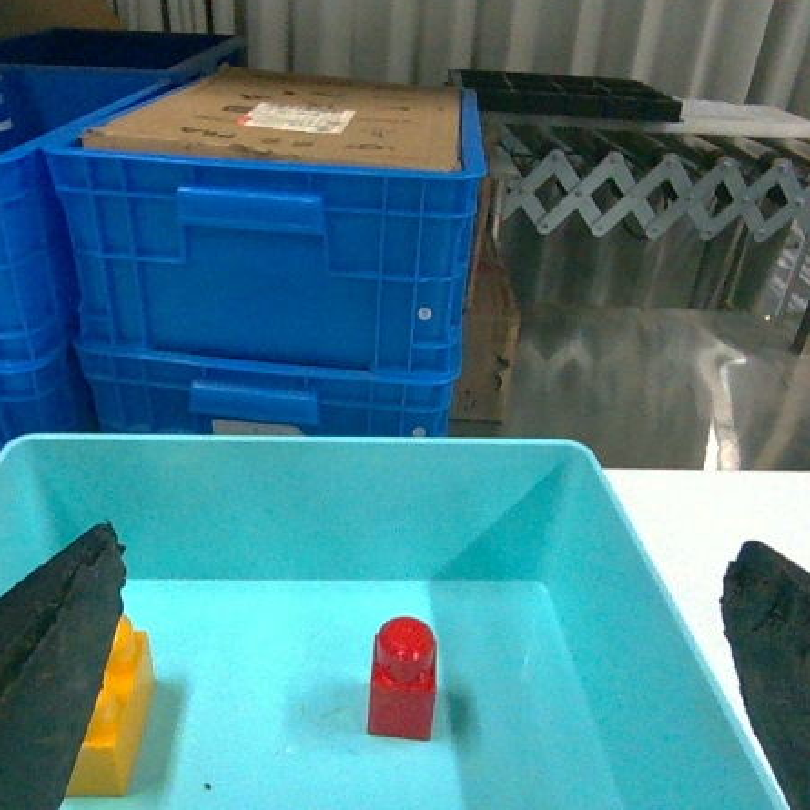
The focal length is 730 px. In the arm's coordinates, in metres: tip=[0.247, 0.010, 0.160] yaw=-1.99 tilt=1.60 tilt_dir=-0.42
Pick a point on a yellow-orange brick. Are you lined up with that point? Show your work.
Yellow-orange brick: at (113, 721)
Where the gripper would land if lowered straight down: below the image
Offset right in the image ≈ -0.111 m
Offset up in the image ≈ 0.124 m
Image right, in the arm's axes = (cos(yaw), sin(yaw)) = (cos(-1.99), sin(-1.99)) = (-0.407, -0.913)
Image up, in the arm's axes = (-sin(yaw), cos(yaw)) = (0.913, -0.407)
Move = offset right × image right + offset up × image up = -0.111 × (-0.407, -0.913) + 0.124 × (0.913, -0.407) = (0.158, 0.051) m
New position = tip + move = (0.247, 0.010) + (0.158, 0.051) = (0.405, 0.061) m
Distance to move = √(0.158² + 0.051²) = 0.166 m
Lined up (within 0.02 m)? 0.166 ≥ 0.02, so no
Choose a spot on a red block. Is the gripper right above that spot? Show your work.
Red block: at (401, 679)
Where the gripper would land if lowered straight down: below the image
Offset right in the image ≈ 0.012 m
Offset up in the image ≈ 0.154 m
Image right, in the arm's axes = (cos(yaw), sin(yaw)) = (cos(-1.99), sin(-1.99)) = (-0.407, -0.913)
Image up, in the arm's axes = (-sin(yaw), cos(yaw)) = (0.913, -0.407)
Move = offset right × image right + offset up × image up = 0.012 × (-0.407, -0.913) + 0.154 × (0.913, -0.407) = (0.136, -0.074) m
New position = tip + move = (0.247, 0.010) + (0.136, -0.074) = (0.383, -0.064) m
Distance to move = √(0.136² + (-0.074)²) = 0.155 m
Lined up (within 0.02 m)? 0.155 ≥ 0.02, so no
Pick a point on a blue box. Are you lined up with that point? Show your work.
Blue box: at (293, 485)
Where the gripper would land if lowered straight down: below the image
Offset right in the image ≈ -0.046 m
Offset up in the image ≈ 0.255 m
Image right, in the arm's axes = (cos(yaw), sin(yaw)) = (cos(-1.99), sin(-1.99)) = (-0.407, -0.913)
Image up, in the arm's axes = (-sin(yaw), cos(yaw)) = (0.913, -0.407)
Move = offset right × image right + offset up × image up = -0.046 × (-0.407, -0.913) + 0.255 × (0.913, -0.407) = (0.252, -0.062) m
New position = tip + move = (0.247, 0.010) + (0.252, -0.062) = (0.499, -0.052) m
Distance to move = √(0.252² + (-0.062)²) = 0.260 m
Lined up (within 0.02 m)? 0.260 ≥ 0.02, so no
